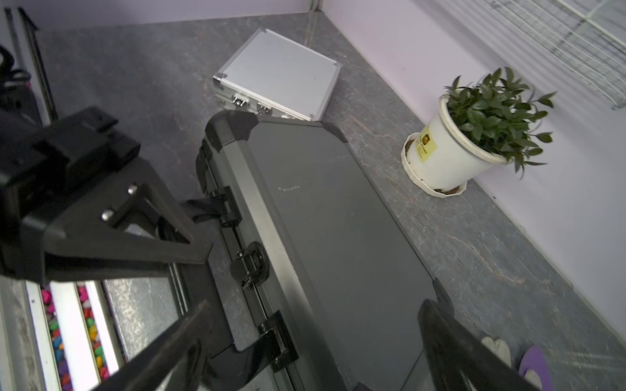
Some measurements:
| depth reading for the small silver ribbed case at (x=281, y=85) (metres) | 0.429 |
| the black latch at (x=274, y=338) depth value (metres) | 0.174 |
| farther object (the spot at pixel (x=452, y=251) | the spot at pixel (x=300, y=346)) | spot at pixel (x=452, y=251) |
